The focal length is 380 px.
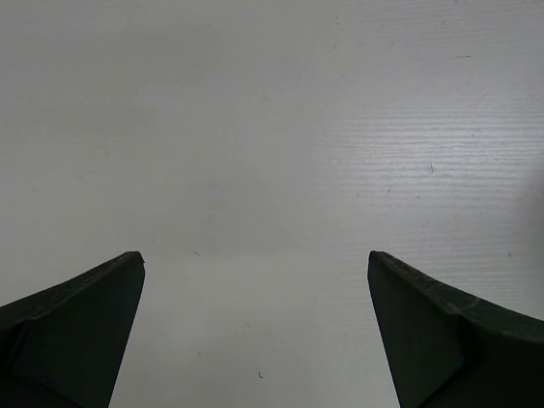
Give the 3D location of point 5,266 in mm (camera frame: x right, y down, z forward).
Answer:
(-209, 49, 290)

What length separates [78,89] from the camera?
0.305 meters

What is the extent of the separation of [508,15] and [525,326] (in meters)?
0.293

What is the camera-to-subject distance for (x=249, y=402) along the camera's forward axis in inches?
10.21

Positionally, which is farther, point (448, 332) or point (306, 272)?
point (306, 272)

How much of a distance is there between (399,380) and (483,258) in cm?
18.2

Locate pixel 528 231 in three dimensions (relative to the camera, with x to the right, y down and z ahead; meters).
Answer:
(0.177, 0.019, 0.260)

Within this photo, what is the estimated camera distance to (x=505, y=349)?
0.207 feet

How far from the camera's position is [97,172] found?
0.294m

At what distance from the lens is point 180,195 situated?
0.285 metres

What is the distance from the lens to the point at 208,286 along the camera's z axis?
10.77 inches

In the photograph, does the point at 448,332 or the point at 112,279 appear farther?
the point at 112,279

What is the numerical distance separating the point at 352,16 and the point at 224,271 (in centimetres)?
21.5

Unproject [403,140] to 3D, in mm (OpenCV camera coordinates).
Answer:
(95, -46, 277)

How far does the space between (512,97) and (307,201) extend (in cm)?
16.5

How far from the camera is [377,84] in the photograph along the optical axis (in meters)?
0.284

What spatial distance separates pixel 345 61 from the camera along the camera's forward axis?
0.948ft

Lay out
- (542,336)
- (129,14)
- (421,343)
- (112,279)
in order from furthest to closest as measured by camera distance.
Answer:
(129,14) → (112,279) → (421,343) → (542,336)

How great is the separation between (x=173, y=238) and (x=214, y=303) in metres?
0.057

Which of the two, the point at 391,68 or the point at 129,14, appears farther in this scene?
the point at 129,14

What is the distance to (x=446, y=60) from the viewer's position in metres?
0.283

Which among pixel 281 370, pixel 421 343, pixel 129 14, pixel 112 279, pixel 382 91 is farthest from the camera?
pixel 129 14

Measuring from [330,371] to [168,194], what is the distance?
6.84 inches
